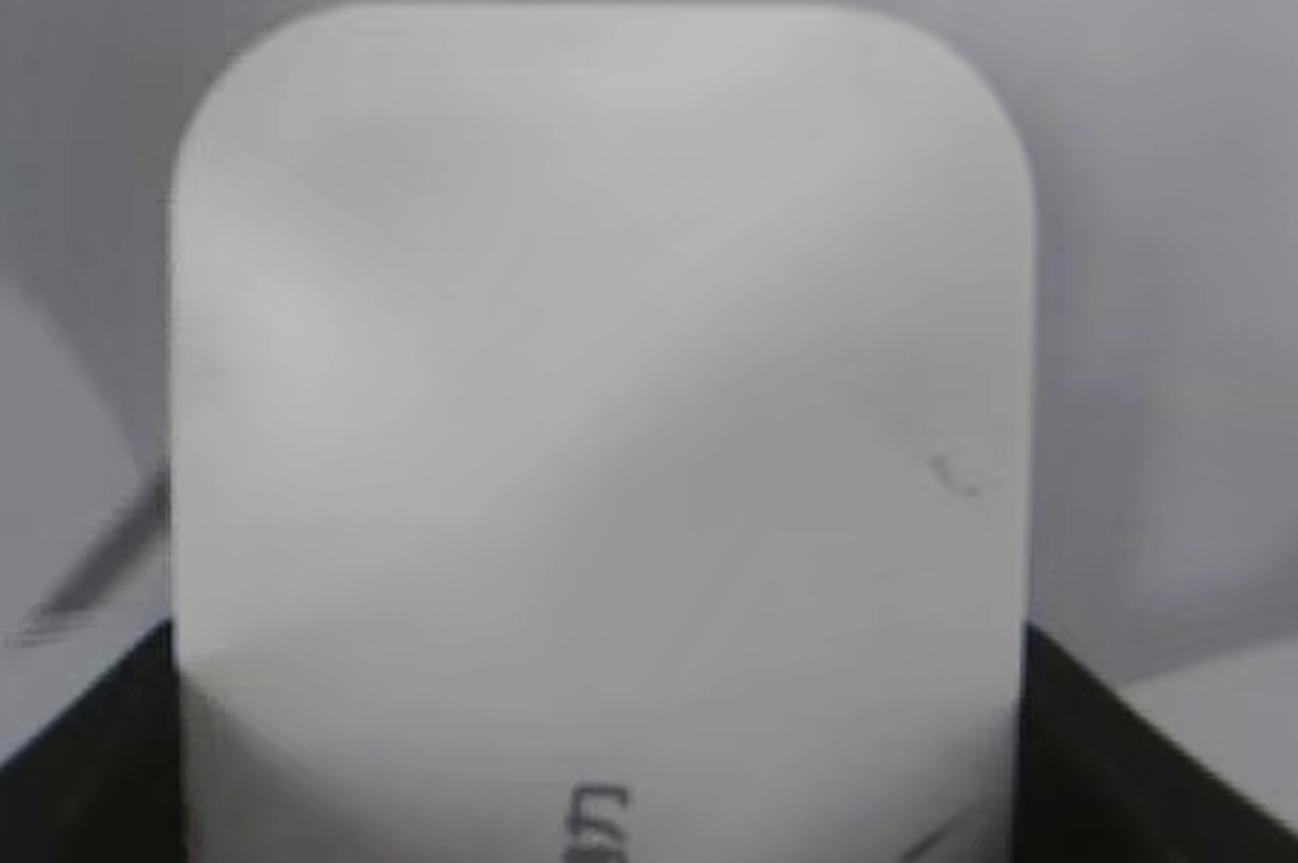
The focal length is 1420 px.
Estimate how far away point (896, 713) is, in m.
0.101
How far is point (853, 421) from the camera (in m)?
0.099
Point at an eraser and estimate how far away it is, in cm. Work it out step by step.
Position in the image: (598, 496)
Edge pixels: (175, 580), (1024, 580)
Span in the image = 1024 − 175 = 849 px
Real span ≈ 6.0 cm
Depth = focal length × real span / span in the image = 1420 × 6.0 / 849 = 10.0 cm
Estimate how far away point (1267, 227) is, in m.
0.129
